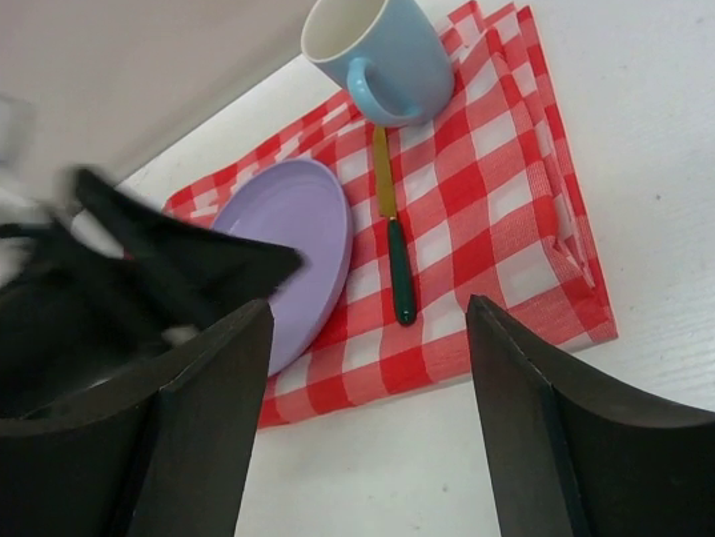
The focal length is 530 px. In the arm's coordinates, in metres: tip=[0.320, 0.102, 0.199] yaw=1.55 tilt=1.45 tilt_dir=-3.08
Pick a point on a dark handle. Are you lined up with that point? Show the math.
Dark handle: pixel (401, 268)
Spot straight below the gripper: (587, 420)
Gap right in the picture ≈ -0.096 m
Gap up in the picture ≈ 0.111 m
Picture right, in the arm's axes = (cos(yaw), sin(yaw)) = (cos(1.55), sin(1.55)) = (0.021, 1.000)
Picture up, in the arm's axes = (-sin(yaw), cos(yaw)) = (-1.000, 0.021)
Move = gap right × picture right + gap up × picture up = -0.096 × (0.021, 1.000) + 0.111 × (-1.000, 0.021) = (-0.113, -0.094) m
New position = tip + move = (0.320, 0.102) + (-0.113, -0.094) = (0.207, 0.008) m
Length of the move = √((-0.113)² + (-0.094)²) = 0.147 m
Lined up (within 0.02 m)? 0.147 ≥ 0.02, so no
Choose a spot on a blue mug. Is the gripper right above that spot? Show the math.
Blue mug: pixel (368, 35)
Spot straight below the gripper: (587, 420)
Gap right in the picture ≈ -0.051 m
Gap up in the picture ≈ 0.223 m
Picture right, in the arm's axes = (cos(yaw), sin(yaw)) = (cos(1.55), sin(1.55)) = (0.021, 1.000)
Picture up, in the arm's axes = (-sin(yaw), cos(yaw)) = (-1.000, 0.021)
Move = gap right × picture right + gap up × picture up = -0.051 × (0.021, 1.000) + 0.223 × (-1.000, 0.021) = (-0.224, -0.046) m
New position = tip + move = (0.320, 0.102) + (-0.224, -0.046) = (0.096, 0.056) m
Length of the move = √((-0.224)² + (-0.046)²) = 0.229 m
Lined up (within 0.02 m)? 0.229 ≥ 0.02, so no
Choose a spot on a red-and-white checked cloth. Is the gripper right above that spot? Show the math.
Red-and-white checked cloth: pixel (493, 211)
Spot straight below the gripper: (587, 420)
Gap right in the picture ≈ -0.023 m
Gap up in the picture ≈ 0.125 m
Picture right, in the arm's axes = (cos(yaw), sin(yaw)) = (cos(1.55), sin(1.55)) = (0.021, 1.000)
Picture up, in the arm's axes = (-sin(yaw), cos(yaw)) = (-1.000, 0.021)
Move = gap right × picture right + gap up × picture up = -0.023 × (0.021, 1.000) + 0.125 × (-1.000, 0.021) = (-0.125, -0.020) m
New position = tip + move = (0.320, 0.102) + (-0.125, -0.020) = (0.195, 0.082) m
Length of the move = √((-0.125)² + (-0.020)²) = 0.127 m
Lined up (within 0.02 m)? 0.127 ≥ 0.02, so no
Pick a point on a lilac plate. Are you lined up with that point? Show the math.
Lilac plate: pixel (294, 205)
Spot straight below the gripper: (587, 420)
Gap right in the picture ≈ -0.209 m
Gap up in the picture ≈ 0.213 m
Picture right, in the arm's axes = (cos(yaw), sin(yaw)) = (cos(1.55), sin(1.55)) = (0.021, 1.000)
Picture up, in the arm's axes = (-sin(yaw), cos(yaw)) = (-1.000, 0.021)
Move = gap right × picture right + gap up × picture up = -0.209 × (0.021, 1.000) + 0.213 × (-1.000, 0.021) = (-0.217, -0.205) m
New position = tip + move = (0.320, 0.102) + (-0.217, -0.205) = (0.103, -0.103) m
Length of the move = √((-0.217)² + (-0.205)²) = 0.299 m
Lined up (within 0.02 m)? 0.299 ≥ 0.02, so no
